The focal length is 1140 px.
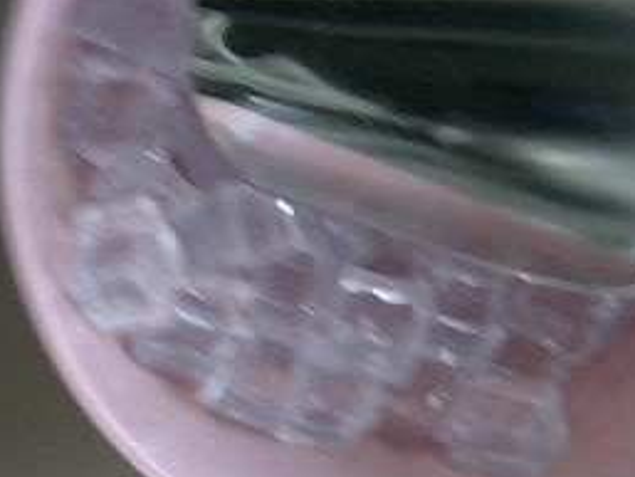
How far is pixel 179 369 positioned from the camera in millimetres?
315

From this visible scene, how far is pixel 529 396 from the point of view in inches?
13.27

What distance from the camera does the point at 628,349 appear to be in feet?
1.12

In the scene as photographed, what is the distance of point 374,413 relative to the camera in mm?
334

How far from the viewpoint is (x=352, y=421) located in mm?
331

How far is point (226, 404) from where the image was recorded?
0.32 m

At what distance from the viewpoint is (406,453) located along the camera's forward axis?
0.33 meters

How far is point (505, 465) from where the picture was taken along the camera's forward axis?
0.33 metres

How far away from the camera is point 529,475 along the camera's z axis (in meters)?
0.32
